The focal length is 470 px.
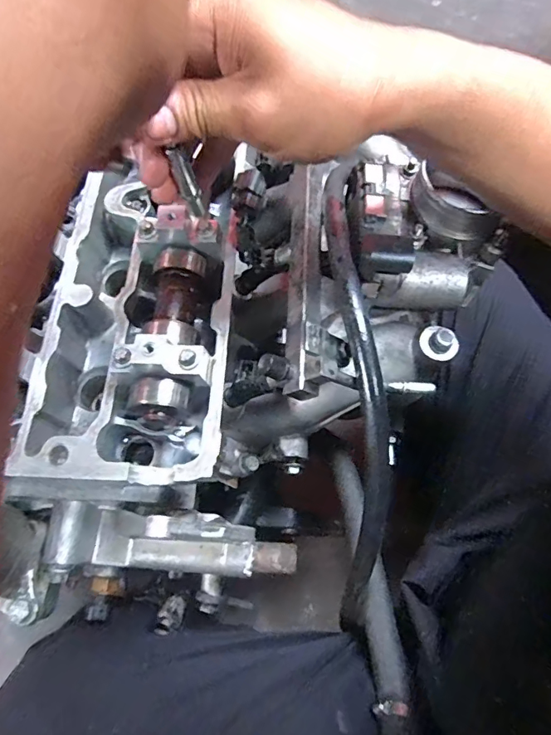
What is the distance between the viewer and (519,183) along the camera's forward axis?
244 mm

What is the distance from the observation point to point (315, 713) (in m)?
0.334

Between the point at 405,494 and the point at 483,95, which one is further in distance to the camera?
the point at 405,494

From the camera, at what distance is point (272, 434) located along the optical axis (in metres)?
0.343

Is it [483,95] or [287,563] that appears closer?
[483,95]

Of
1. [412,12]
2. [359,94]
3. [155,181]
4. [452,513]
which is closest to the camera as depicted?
[359,94]

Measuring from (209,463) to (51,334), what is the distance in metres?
0.142

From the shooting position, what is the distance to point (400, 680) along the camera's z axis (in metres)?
0.351

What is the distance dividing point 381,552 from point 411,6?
5.399 feet

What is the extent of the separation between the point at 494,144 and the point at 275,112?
11.1cm

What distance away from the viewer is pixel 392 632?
36.7cm

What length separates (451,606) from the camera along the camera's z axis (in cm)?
36.5

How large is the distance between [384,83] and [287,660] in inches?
15.01

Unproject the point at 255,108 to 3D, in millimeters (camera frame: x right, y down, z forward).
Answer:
(-8, -110, 198)

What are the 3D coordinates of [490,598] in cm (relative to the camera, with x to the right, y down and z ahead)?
(16.5, 17.7, 35.8)

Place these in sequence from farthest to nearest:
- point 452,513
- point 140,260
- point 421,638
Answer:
1. point 452,513
2. point 421,638
3. point 140,260

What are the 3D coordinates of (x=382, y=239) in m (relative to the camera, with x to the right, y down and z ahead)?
(0.067, -0.081, 0.294)

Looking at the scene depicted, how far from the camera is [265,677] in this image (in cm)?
34.3

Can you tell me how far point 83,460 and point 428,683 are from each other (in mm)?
288

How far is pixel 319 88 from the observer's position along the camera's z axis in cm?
19.3

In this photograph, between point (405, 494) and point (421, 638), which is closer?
point (421, 638)

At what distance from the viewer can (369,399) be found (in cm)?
27.9

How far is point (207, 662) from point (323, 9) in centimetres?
39.8
